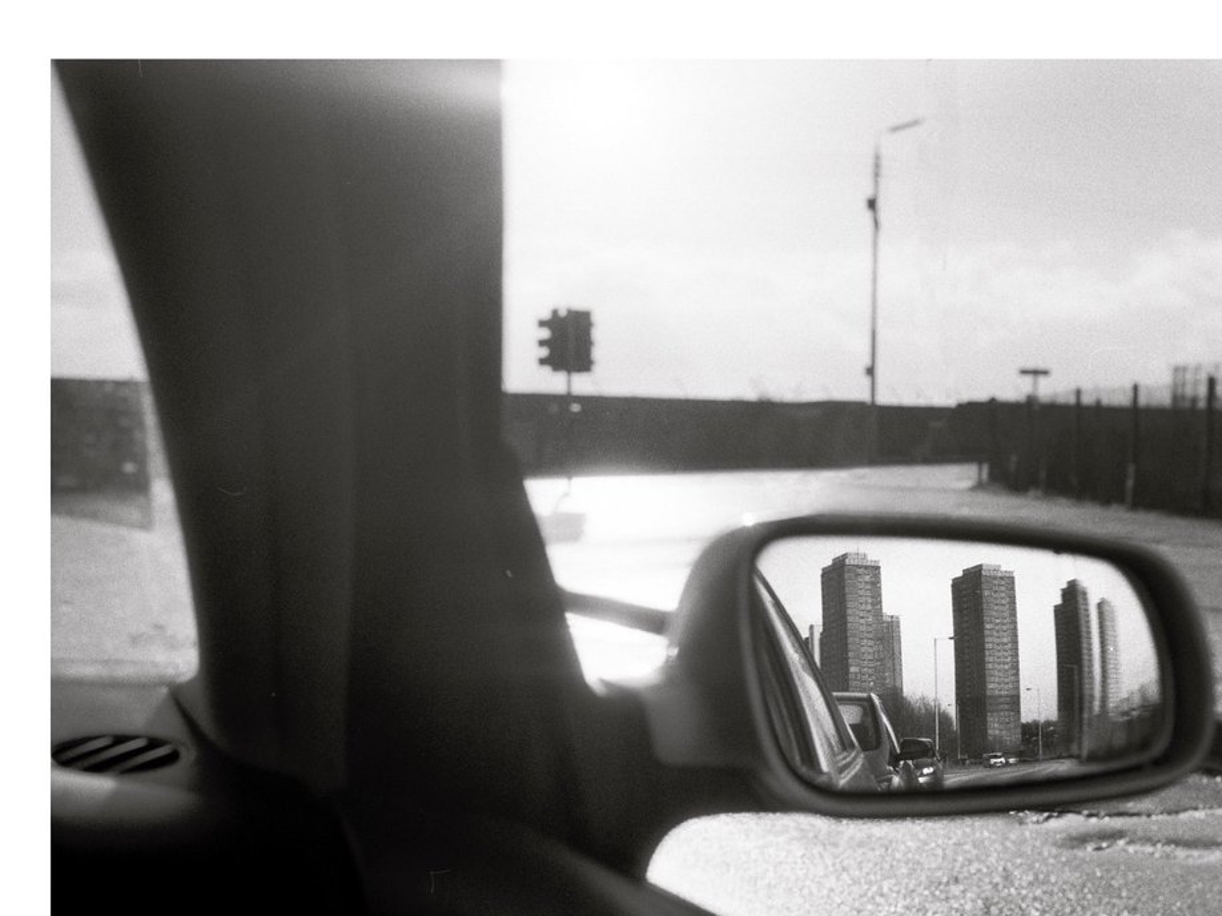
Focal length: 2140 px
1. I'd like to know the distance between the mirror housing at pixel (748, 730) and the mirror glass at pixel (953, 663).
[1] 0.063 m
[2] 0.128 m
2
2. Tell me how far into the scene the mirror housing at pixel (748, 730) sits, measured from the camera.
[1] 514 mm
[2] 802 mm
2
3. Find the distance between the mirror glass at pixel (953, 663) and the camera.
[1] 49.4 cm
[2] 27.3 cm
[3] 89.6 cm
3
